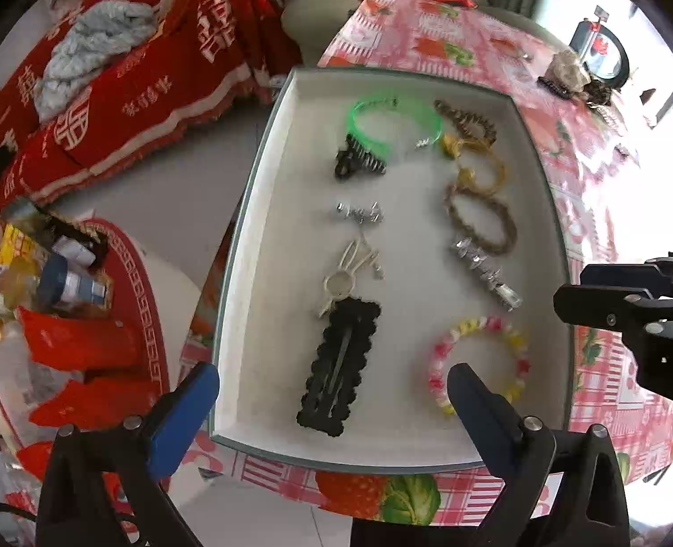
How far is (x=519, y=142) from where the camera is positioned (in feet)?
0.589

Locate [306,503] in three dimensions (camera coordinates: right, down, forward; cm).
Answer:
(-1.8, 14.3, 12.7)

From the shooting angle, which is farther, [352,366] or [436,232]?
[436,232]

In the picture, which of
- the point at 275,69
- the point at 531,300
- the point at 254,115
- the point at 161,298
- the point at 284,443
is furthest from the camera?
the point at 254,115

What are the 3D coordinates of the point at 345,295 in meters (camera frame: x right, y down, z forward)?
(0.005, 0.013, 0.160)

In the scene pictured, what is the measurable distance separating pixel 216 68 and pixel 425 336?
95.2 centimetres

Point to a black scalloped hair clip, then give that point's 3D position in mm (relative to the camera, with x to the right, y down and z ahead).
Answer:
[339,369], at (2, 53, 147)

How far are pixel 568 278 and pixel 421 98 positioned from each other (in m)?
0.194

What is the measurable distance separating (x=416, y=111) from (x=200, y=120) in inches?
36.66

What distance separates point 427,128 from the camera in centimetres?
19.8

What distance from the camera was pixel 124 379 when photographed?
0.949 feet

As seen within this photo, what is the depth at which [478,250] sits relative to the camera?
16.6cm

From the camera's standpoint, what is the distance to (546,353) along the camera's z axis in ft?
0.455

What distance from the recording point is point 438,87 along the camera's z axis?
196mm

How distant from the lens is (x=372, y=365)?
15.1 cm

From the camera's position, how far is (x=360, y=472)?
0.351 ft

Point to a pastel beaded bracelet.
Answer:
(477, 323)

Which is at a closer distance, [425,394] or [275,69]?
[425,394]

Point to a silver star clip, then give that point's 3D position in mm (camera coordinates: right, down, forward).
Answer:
[481, 266], at (94, -5, 161)

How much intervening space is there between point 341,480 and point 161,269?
0.525 m

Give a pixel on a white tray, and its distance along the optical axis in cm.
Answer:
[240,266], 15.3 cm

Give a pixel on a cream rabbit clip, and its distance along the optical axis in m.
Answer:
(346, 278), 0.165 m
